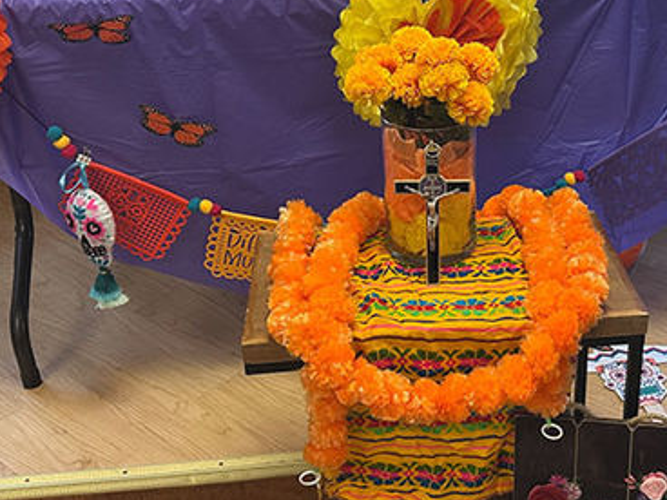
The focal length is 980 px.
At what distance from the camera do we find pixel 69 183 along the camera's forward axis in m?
1.85

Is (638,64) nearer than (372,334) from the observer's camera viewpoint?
No

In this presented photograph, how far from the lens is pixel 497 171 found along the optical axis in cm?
191

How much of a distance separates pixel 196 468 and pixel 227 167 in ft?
1.80

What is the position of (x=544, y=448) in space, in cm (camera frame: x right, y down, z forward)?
(28, 27, 131)

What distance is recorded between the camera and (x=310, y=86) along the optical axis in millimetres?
1797

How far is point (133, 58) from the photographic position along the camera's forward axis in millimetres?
1762

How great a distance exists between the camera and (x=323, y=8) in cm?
172

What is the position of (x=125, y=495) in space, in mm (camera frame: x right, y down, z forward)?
(-360, 431, 1809)

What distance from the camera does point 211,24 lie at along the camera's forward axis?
1.73m

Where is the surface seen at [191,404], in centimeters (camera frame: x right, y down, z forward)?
(-27, 30, 199)

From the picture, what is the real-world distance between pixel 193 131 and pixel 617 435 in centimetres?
96

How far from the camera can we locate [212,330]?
2218 mm

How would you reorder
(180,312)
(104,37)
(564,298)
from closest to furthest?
(564,298) → (104,37) → (180,312)

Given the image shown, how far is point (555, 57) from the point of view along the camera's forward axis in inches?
71.4

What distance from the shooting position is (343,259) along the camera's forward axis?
1.38 meters

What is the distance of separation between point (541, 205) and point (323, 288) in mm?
380

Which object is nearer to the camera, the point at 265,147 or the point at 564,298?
the point at 564,298

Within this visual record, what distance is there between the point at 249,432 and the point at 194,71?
68 centimetres

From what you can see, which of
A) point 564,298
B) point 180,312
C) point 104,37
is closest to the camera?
point 564,298

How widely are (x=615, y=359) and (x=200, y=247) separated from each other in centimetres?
86

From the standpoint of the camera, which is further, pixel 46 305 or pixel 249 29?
pixel 46 305

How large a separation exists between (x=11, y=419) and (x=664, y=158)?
4.53ft
